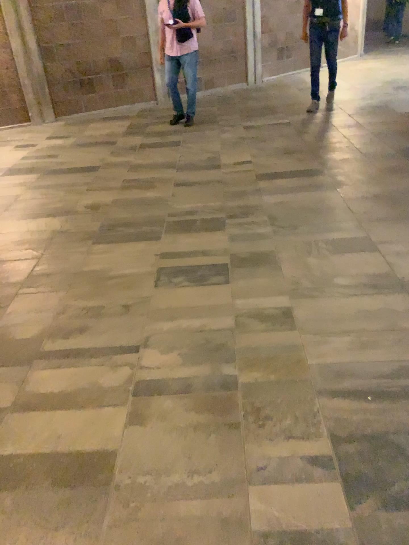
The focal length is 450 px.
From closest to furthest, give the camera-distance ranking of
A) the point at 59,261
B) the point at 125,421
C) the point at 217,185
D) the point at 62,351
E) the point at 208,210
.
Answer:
the point at 125,421 → the point at 62,351 → the point at 59,261 → the point at 208,210 → the point at 217,185

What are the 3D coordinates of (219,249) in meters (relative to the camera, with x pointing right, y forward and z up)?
(0.10, 2.97, 0.11)

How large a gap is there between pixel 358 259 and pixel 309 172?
1.63 metres

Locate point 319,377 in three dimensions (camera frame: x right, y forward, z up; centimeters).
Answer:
(49, 190, -46)

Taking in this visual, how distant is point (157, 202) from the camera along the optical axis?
379 cm

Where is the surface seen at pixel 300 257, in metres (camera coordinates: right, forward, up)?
(0.59, 2.78, 0.06)

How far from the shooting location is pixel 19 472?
1621mm

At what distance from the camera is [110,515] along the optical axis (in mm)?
1445

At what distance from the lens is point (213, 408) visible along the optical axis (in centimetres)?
180

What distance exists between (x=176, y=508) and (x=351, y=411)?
74cm

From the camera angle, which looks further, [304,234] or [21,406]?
[304,234]

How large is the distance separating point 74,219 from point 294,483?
8.94 ft

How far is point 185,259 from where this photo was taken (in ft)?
9.48

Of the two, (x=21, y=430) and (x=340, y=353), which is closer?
(x=21, y=430)

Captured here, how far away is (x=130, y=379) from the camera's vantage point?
199cm

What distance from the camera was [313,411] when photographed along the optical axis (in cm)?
175

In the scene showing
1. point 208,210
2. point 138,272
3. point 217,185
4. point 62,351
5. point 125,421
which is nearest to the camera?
point 125,421

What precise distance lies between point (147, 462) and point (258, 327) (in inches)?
34.2

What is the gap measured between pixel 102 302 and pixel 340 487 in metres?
1.56

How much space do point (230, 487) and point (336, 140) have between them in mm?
4230

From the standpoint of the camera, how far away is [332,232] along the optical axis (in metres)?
3.05

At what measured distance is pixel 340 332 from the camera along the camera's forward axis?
2.14 m

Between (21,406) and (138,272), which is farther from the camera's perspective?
(138,272)
